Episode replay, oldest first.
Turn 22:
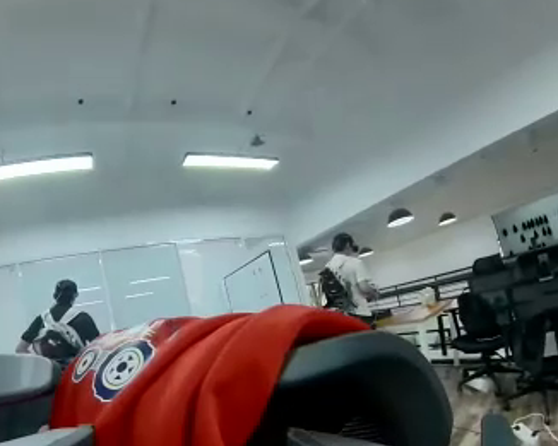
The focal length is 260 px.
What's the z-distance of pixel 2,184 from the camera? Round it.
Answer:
I'd say 2.2 m.
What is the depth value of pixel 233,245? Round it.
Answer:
Depth: 4.3 m.
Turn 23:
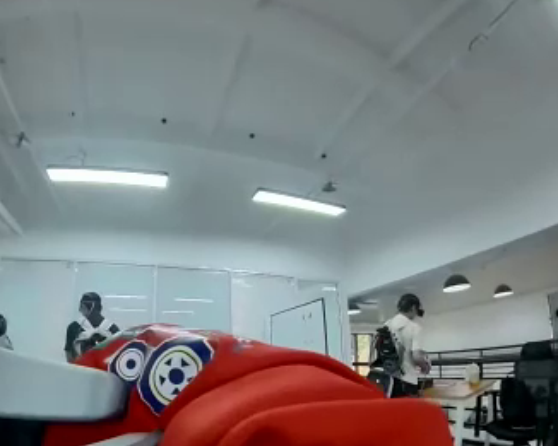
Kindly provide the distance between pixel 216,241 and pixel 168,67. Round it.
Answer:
~2.5 m
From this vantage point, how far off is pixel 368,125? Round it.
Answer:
Approximately 3.6 m.
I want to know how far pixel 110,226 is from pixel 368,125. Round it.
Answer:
Roughly 3.8 m.
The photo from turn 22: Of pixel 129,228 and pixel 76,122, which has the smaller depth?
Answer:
Pixel 76,122, it seems.
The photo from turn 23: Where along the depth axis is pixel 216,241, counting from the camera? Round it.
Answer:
About 4.0 m from the camera.
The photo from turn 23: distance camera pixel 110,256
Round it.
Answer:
Depth: 3.0 m.
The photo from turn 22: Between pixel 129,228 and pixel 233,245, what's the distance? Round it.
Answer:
I'd say 1.7 m.
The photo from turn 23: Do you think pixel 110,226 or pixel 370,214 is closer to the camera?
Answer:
Looks like pixel 110,226.
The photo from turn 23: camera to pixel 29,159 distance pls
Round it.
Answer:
Depth: 2.4 m.
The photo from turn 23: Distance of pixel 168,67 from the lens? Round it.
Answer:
Approximately 2.5 m.
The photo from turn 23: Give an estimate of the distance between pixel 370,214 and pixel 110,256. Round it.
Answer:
It's about 4.3 m.
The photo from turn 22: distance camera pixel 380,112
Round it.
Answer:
The depth is 3.8 m.
